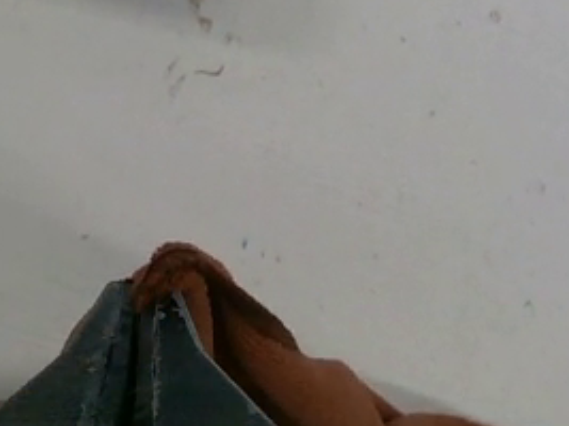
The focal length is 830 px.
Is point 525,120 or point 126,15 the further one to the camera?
point 525,120

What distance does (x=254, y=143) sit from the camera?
1.380 feet

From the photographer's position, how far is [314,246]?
41.9 cm

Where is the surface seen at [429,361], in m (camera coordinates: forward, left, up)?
(0.426, -0.070, -0.072)

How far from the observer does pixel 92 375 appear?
9.9 cm

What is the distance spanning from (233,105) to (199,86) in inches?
0.79

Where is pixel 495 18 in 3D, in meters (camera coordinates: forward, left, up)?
(0.499, -0.123, 0.115)

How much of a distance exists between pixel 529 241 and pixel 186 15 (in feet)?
0.723

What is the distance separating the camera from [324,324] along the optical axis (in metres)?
0.410

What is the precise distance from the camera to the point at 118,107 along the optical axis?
15.71 inches

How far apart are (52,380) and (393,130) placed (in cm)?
37.0

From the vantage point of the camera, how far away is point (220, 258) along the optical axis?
39.8 cm

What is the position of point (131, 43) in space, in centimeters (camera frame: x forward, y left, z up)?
(41.0, 7.8, 8.5)

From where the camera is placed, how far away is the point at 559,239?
0.473 meters

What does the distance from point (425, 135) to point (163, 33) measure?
0.152 m

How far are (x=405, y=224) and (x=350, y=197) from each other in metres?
0.033

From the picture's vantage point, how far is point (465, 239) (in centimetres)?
45.1

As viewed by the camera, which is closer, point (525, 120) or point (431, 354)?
point (431, 354)

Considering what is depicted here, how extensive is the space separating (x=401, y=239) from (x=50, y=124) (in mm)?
187

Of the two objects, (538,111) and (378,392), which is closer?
(378,392)

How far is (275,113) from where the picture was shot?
0.429 metres
